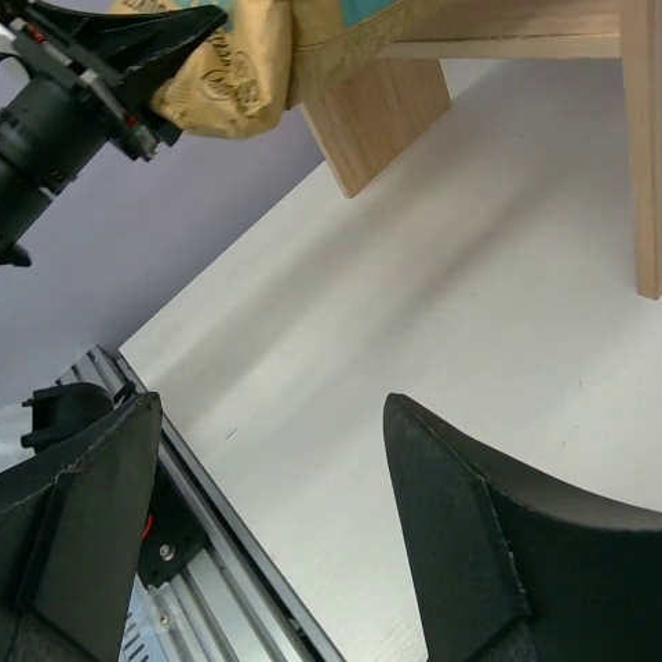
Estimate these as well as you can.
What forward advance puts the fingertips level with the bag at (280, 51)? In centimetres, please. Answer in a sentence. The along-axis distance from the fingertips to the bag at (280, 51) works out to 21.1 cm.
